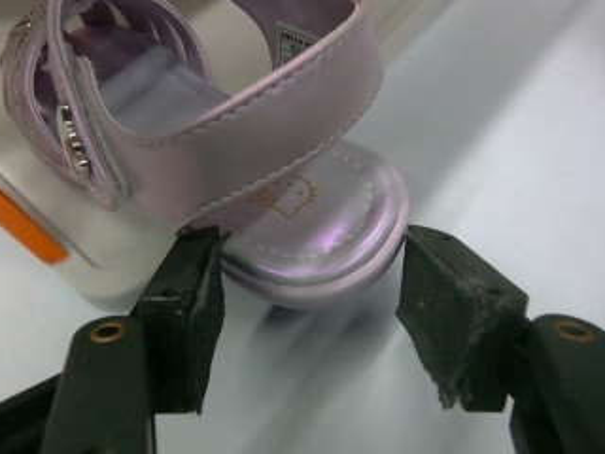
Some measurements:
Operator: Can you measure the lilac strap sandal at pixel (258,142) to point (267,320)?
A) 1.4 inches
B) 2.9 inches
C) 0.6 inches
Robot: B)
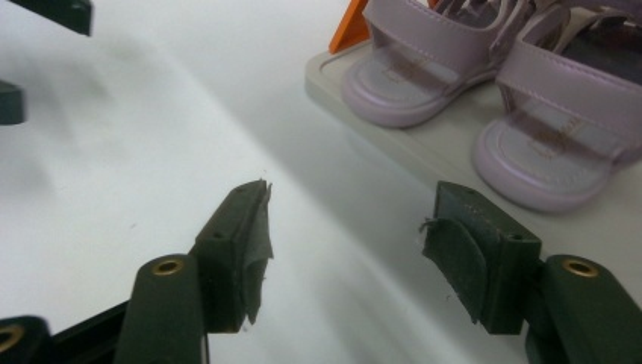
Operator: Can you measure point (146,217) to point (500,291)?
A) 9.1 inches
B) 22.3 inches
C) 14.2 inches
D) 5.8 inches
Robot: D)
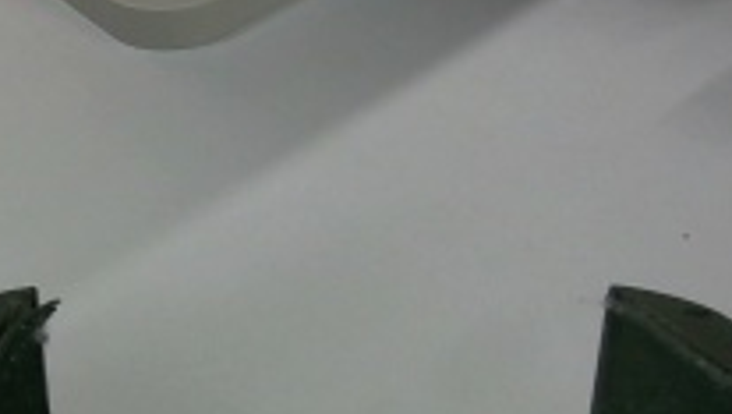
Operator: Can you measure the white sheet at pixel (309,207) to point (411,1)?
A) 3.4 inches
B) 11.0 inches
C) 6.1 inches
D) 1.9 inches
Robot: A)
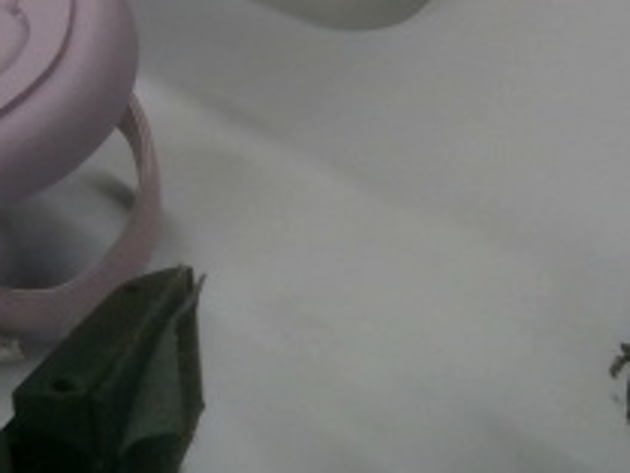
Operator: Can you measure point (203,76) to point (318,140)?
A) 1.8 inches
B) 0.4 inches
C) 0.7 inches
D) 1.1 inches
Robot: A)
